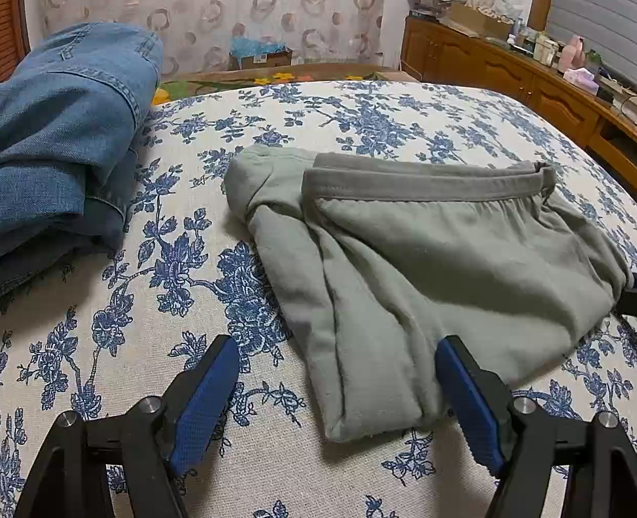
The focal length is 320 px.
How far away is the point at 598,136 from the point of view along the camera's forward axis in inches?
32.53

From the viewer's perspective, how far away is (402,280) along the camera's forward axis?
119 millimetres

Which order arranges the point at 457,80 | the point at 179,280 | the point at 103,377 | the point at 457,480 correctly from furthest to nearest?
the point at 457,80 → the point at 179,280 → the point at 103,377 → the point at 457,480

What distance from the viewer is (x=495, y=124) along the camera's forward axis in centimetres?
30.5

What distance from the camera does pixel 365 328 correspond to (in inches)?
4.22

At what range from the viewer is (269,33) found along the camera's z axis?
158.6 cm

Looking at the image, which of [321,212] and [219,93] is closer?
[321,212]

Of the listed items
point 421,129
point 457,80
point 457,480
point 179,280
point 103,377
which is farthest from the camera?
point 457,80

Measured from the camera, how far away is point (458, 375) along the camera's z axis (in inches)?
3.38

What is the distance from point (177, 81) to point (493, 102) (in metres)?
1.238

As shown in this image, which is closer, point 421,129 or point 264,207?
point 264,207

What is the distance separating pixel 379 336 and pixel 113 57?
233 mm

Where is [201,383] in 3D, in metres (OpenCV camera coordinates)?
(-0.035, 0.036, 0.085)

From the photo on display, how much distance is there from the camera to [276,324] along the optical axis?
0.449 ft

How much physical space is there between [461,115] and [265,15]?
1.827 metres

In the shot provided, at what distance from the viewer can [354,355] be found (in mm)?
102

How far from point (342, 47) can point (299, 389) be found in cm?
218.8

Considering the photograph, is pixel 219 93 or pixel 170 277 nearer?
pixel 170 277

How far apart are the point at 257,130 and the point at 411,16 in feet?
7.281

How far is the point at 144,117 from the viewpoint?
176 mm

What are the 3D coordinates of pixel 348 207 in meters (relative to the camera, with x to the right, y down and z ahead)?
(0.012, -0.022, 0.132)

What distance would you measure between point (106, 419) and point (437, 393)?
106mm

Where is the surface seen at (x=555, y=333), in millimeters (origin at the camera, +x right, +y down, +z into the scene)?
(103, 32, 108)
